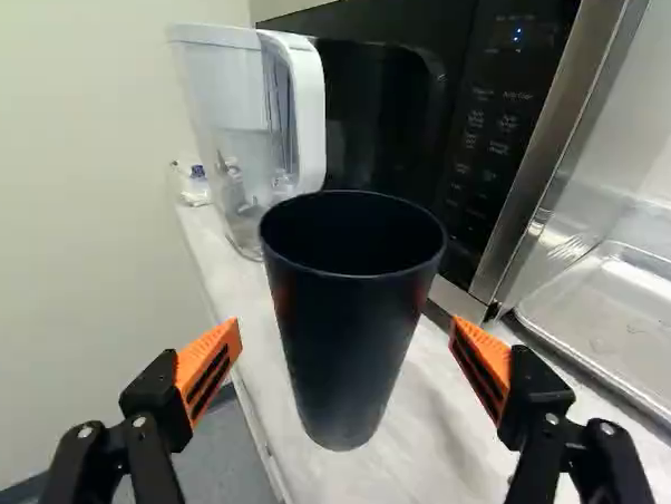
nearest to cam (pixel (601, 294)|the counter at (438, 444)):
the counter at (438, 444)
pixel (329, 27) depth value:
11.6 inches
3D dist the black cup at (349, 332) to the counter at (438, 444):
5.6 inches
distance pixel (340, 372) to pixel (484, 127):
7.7 inches
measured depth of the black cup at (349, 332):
4.2 inches
